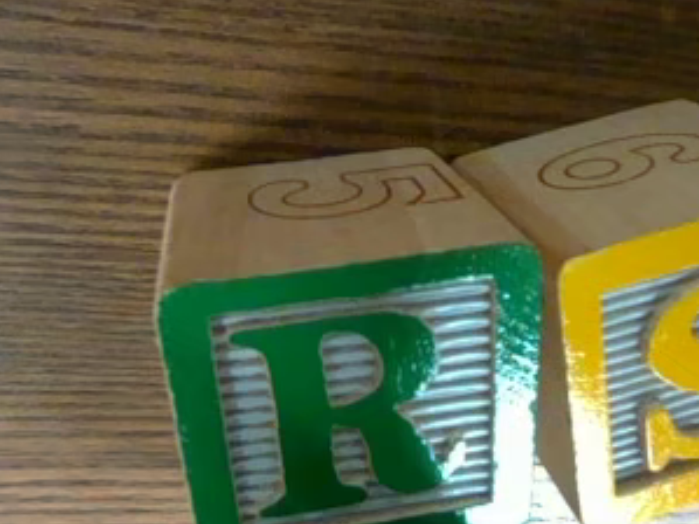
| depth at the spot at (468, 480) (centimeters) | 6.7 |
| the spot at (487, 174) depth value (centimeters) | 8.0 |
| the spot at (3, 143) z-depth (centimeters) | 7.9 |
| viewer distance to the spot at (92, 113) (centimeters) | 7.9 |
| distance from camera to the spot at (398, 326) (centimeters) | 6.0 |
| camera depth of the spot at (267, 480) (centimeters) | 6.4 |
| measured depth of the spot at (10, 104) (centimeters) | 7.8 |
| estimated 3D distance, the spot at (398, 326) to the spot at (92, 113) (centimeters) | 4.2 |
